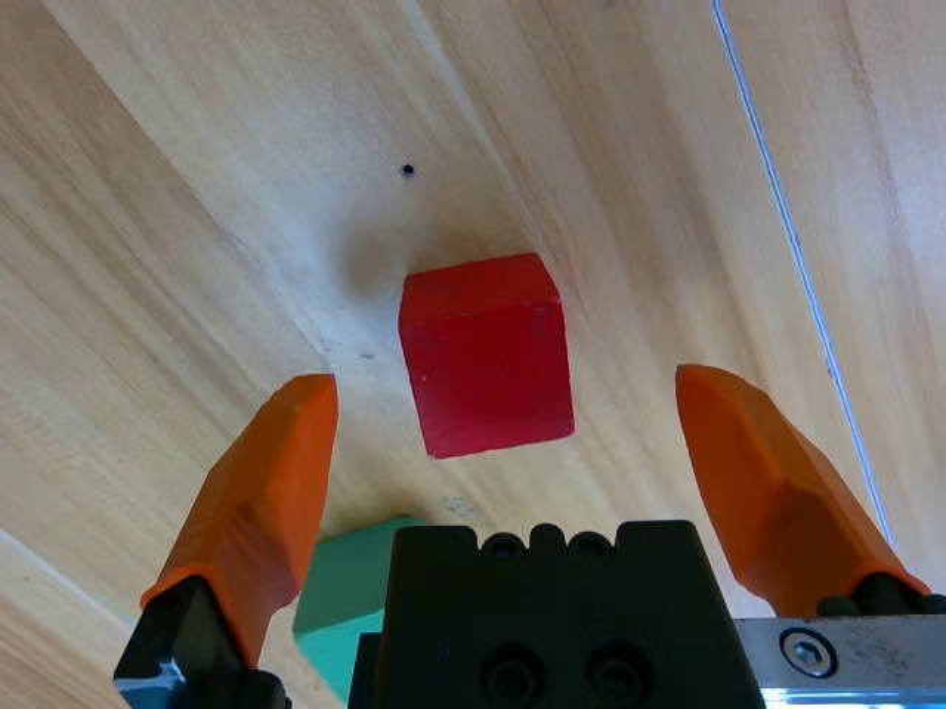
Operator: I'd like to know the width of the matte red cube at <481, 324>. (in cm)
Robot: approximately 3.9 cm
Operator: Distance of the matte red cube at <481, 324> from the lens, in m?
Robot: approximately 0.138 m
